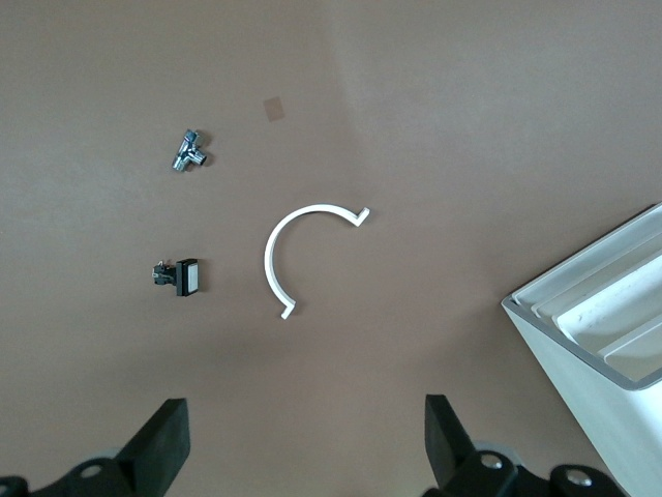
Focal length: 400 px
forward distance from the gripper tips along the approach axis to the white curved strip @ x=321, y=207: 41.7 centimeters
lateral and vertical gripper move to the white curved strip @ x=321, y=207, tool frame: left: 0.9 centimeters / up: 9.1 centimeters
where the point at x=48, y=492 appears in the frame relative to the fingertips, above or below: below
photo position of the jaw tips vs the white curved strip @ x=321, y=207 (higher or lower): lower
